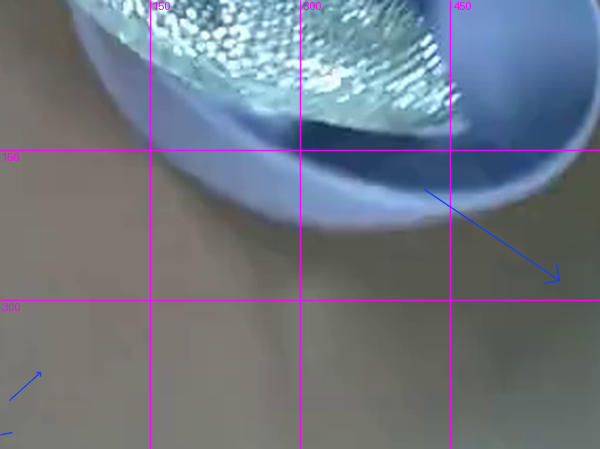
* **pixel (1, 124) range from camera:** 0.19 m.
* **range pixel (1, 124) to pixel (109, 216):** 0.03 m.
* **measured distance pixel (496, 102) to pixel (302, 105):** 0.08 m.
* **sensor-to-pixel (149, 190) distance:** 0.20 m.
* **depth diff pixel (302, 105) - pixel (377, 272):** -0.09 m.
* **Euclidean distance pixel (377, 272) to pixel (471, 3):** 0.07 m.
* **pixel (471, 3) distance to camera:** 0.21 m.
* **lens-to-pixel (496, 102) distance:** 0.20 m.
